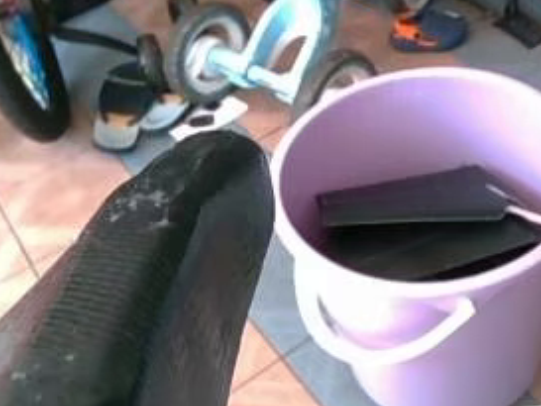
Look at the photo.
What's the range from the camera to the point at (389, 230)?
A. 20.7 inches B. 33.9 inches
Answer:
B
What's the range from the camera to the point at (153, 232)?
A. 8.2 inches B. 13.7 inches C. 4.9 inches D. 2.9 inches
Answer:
D
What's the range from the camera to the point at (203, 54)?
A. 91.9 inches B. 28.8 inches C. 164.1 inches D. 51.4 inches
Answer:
D
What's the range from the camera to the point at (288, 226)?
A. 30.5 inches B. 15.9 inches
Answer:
A
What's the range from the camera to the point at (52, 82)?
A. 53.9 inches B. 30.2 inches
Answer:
A
